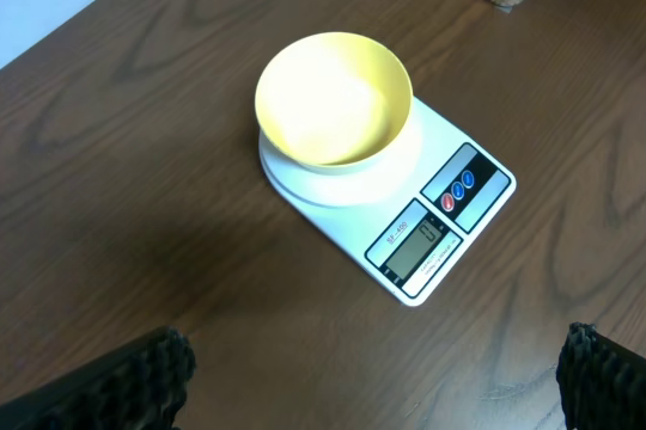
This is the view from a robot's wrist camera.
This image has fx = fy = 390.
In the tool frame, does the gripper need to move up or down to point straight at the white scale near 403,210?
down
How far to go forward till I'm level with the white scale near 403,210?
~22.6 centimeters
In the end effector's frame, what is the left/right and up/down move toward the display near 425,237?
3.9 centimeters to the right, 8.7 centimeters down
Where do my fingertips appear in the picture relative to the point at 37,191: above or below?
below
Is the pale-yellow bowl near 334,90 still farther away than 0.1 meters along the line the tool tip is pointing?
yes
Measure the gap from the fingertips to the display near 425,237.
~23.4 centimeters
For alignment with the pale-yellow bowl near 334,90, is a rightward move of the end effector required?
no
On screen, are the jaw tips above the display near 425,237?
no
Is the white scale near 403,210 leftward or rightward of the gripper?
right
